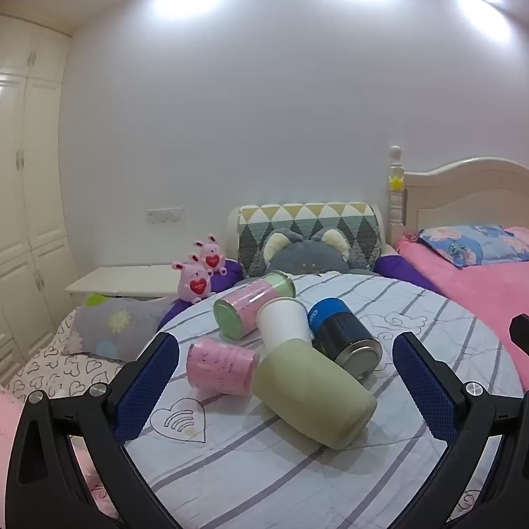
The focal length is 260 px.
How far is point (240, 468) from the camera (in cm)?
17.1
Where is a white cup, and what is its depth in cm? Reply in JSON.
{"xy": [284, 326], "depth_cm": 30.7}
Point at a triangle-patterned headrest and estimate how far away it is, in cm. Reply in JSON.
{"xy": [311, 225], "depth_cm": 117.8}
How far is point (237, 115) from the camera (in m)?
1.167
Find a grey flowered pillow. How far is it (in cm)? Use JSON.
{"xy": [113, 328], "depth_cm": 91.4}
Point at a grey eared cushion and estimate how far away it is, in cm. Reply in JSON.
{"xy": [309, 256], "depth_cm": 104.0}
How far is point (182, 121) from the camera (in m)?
1.180
